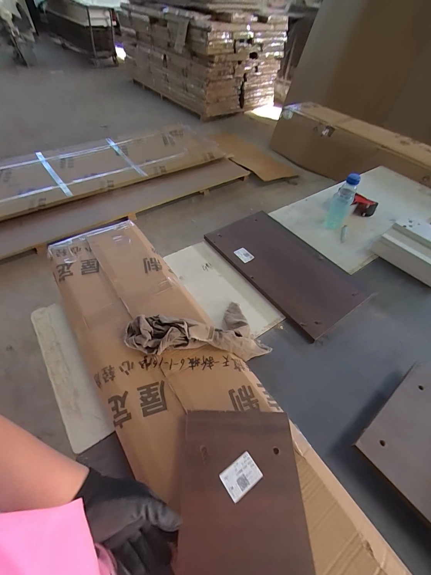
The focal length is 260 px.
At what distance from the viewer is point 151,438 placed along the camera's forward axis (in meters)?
0.457

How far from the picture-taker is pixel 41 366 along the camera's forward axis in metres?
1.286

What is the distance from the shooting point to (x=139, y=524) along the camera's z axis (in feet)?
1.190

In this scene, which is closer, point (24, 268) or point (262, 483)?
point (262, 483)

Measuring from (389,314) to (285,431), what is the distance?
0.488 metres

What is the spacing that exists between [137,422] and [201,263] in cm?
49.0

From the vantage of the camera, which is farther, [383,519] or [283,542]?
[383,519]

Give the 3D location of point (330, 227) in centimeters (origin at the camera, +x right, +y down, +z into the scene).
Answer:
(45.1, -23.3, 101.4)

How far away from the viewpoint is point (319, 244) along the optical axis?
3.105 ft

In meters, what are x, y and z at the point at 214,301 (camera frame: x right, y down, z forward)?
(-0.003, 0.039, 0.723)

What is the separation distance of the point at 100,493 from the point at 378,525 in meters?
0.482

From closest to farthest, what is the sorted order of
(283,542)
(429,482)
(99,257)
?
(283,542) → (429,482) → (99,257)

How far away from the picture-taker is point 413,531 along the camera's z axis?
0.436 metres

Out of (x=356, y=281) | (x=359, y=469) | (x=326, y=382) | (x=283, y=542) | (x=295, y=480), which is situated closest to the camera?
(x=283, y=542)

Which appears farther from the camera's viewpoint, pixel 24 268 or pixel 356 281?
pixel 24 268

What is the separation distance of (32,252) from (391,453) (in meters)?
2.055

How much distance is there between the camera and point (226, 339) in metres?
0.570

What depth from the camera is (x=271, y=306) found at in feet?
2.404

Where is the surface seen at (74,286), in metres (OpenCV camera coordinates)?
(-0.362, -0.001, 0.667)

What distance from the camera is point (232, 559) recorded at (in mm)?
357

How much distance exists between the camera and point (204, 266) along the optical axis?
0.828m

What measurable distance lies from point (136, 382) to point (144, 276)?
0.929 ft

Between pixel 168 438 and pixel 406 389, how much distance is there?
0.500m
